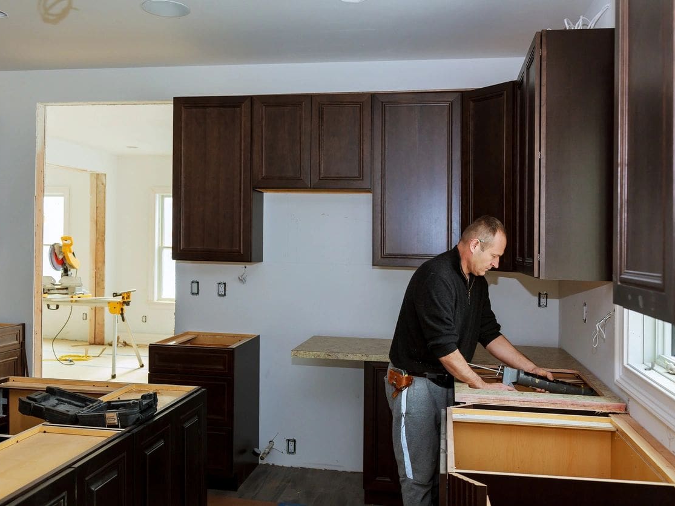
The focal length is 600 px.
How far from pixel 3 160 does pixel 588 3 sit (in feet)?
12.8

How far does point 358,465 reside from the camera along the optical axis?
13.0 feet

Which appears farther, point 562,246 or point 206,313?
point 206,313

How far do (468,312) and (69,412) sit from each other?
1694mm

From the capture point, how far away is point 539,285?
3739 mm

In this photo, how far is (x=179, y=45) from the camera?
11.8ft

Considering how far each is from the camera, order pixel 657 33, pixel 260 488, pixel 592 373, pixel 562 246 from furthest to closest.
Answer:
pixel 260 488
pixel 592 373
pixel 562 246
pixel 657 33

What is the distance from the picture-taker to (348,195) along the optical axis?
12.9 feet

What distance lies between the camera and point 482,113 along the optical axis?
3319mm

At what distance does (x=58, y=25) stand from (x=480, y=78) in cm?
253

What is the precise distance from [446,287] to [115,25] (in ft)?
7.58

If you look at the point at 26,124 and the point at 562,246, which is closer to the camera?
the point at 562,246

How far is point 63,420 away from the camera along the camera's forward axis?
2098 mm

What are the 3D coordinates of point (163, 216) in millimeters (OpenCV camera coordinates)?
(-2464, -519, 8384)

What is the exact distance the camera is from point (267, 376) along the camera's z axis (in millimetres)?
4044

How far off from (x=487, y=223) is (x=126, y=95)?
111 inches

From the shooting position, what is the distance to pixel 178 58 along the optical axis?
3863mm

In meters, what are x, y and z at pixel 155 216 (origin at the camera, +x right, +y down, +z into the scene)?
(-2.56, -0.52, 8.33)

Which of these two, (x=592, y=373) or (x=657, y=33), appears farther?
(x=592, y=373)

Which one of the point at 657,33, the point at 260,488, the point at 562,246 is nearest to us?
the point at 657,33

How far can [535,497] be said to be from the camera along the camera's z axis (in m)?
1.57

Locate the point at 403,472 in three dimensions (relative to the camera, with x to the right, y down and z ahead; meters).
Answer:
(0.29, 0.97, 2.65)

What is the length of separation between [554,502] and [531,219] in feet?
4.36
